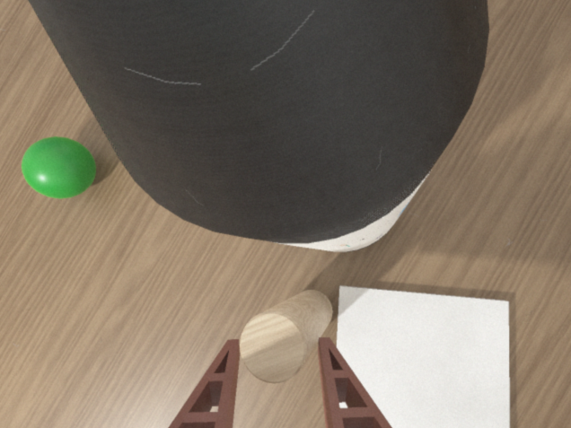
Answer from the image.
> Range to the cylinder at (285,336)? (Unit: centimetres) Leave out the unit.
12.0
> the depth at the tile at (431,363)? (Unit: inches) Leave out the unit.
7.0
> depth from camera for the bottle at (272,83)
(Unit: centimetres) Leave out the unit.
3.2
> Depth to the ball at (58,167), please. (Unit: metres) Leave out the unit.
0.212
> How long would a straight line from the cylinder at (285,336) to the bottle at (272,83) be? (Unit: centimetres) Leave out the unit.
10.3
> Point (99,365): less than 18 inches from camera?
yes
